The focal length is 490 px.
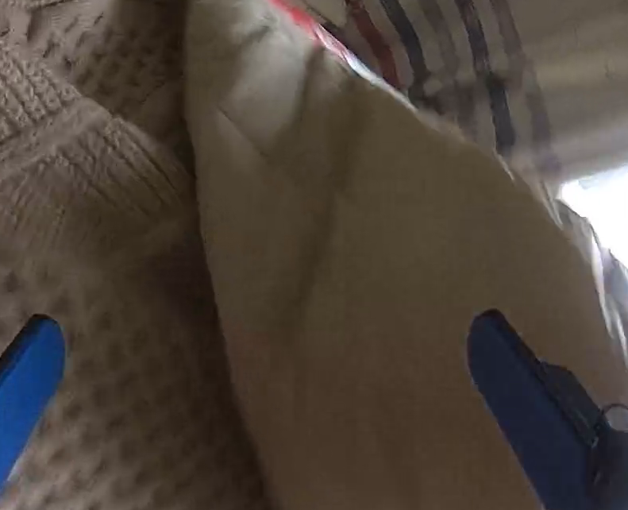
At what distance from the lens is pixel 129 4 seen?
0.177m

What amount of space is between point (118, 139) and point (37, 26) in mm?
54

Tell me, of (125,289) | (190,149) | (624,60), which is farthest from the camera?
(624,60)

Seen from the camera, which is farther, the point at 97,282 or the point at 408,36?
the point at 408,36

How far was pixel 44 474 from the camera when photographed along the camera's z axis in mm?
125

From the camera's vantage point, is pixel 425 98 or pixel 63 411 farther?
pixel 425 98

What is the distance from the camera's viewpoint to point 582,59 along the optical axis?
2.091 ft

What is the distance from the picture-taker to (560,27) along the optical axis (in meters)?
0.675

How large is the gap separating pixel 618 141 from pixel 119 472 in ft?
2.333

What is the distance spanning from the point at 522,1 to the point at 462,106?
0.229 metres

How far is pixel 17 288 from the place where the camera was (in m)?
0.129

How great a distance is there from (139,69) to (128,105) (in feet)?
0.061

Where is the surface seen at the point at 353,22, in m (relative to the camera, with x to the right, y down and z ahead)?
(0.078, -0.412, 0.808)

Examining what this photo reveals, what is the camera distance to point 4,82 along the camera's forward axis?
12.8cm

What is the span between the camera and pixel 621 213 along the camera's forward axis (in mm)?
967

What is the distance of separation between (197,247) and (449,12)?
0.774 m

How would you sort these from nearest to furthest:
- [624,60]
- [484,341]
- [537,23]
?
[484,341], [624,60], [537,23]

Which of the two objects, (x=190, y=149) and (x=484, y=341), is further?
(x=190, y=149)

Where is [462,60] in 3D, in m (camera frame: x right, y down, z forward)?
(0.261, -0.323, 0.767)

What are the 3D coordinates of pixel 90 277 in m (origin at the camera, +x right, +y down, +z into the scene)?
(-0.074, 0.009, 0.151)

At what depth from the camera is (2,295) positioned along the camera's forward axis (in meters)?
0.125

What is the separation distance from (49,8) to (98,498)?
177 mm

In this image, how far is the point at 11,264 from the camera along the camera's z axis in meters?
0.128
